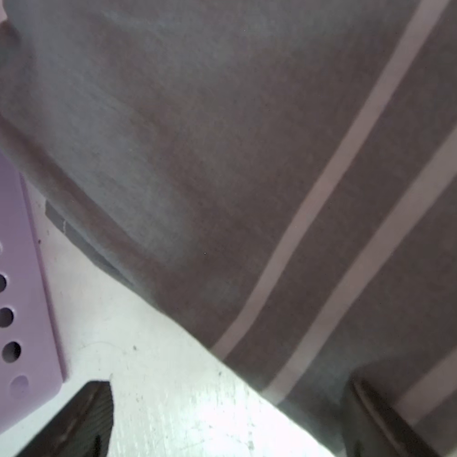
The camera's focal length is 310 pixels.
Operator: sideways move needed to align with the grey striped cloth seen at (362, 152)? Reply in plain English.
Robot: 3.5 cm right, more or less.
Operator: From the tips of the fingers, how far forward along the approach axis is the grey striped cloth? Reply in plain English.
Robot: 2.3 cm along the approach axis.
Operator: Camera frame question: should the TCP go up or down to point at the grey striped cloth? Reply in plain English.
Robot: Camera frame says up.
